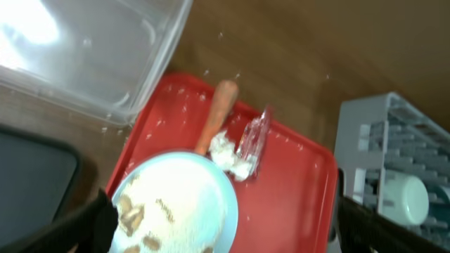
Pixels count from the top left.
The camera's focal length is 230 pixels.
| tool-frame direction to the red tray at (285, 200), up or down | down |
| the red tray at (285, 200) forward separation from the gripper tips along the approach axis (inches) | 9.7 |
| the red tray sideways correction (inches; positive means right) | 4.3 |
